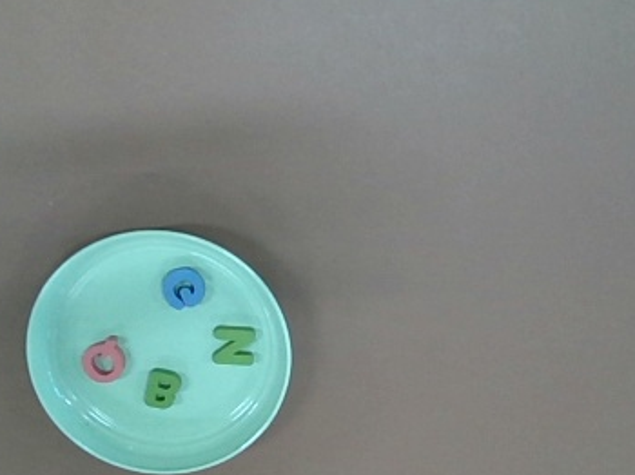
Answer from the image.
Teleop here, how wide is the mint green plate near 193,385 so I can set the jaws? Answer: Just about 19.9 cm.
